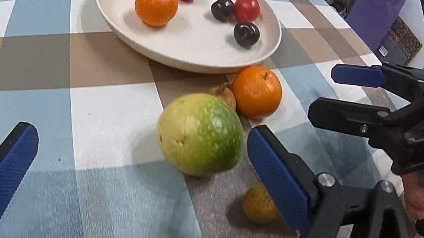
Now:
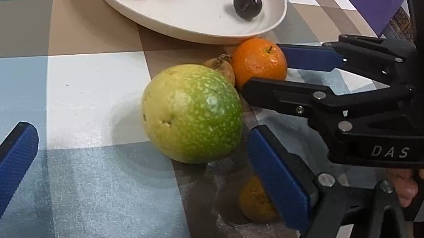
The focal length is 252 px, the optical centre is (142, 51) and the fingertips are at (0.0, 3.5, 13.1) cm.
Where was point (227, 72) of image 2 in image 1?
[228, 98]
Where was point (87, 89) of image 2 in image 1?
[107, 117]
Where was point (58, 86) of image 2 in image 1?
[81, 115]
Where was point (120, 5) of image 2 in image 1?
[131, 41]
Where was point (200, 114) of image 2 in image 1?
[207, 134]
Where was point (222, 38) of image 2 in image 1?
[224, 68]
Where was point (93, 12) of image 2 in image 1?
[107, 48]
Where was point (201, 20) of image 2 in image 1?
[204, 52]
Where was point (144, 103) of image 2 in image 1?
[160, 127]
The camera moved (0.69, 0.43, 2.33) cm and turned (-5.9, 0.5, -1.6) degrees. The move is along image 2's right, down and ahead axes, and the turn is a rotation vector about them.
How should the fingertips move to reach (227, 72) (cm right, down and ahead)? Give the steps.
Match in image 1: (228, 98)
Lens distortion: small
Corrected for the turn = (228, 98) rotated by (5.9, -0.5, 1.6) degrees = (223, 74)
Disparity in x = 223 - 227 = -4 px, too small to triangulate
Estimated depth ~ 14.5 cm
Right of the camera ~ 5.1 cm
Down from the camera ~ 1.3 cm
From the fingertips = (right, down, depth) - fingertips = (5.1, 1.3, 14.5) - (0.0, 3.5, 13.1) = (5.1, -2.2, 1.4) cm
Would the fingertips close on that exact spot? no
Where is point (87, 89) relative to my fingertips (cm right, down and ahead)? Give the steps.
Match in image 1: (107, 117)
Lens distortion: small
Corrected for the turn = (107, 117) rotated by (5.9, -0.5, 1.6) degrees = (104, 89)
Disparity in x = 104 - 87 = 17 px
Pixels from centre = 104 - 142 = -38 px
Depth = (focal length * move right - pixels from centre * move ahead) / disparity = (252 * 0.69 - (-38) * 2.33) / 17 = (173.88 - (-88.54)) / 17 = 262.42 / 17 = 15.4 cm
Right of the camera = (x - centre x) * depth / focal length = (87 - 142) * 15.4 / 252 = -3.4 cm
Down from the camera = (y - centre y) * depth / focal length = (89 - 51) * 15.4 / 252 = 2.3 cm
From the fingertips = (right, down, depth) - fingertips = (-3.4, 2.3, 15.4) - (0.0, 3.5, 13.1) = (-3.4, -1.2, 2.3) cm
Would the fingertips close on that exact spot? no
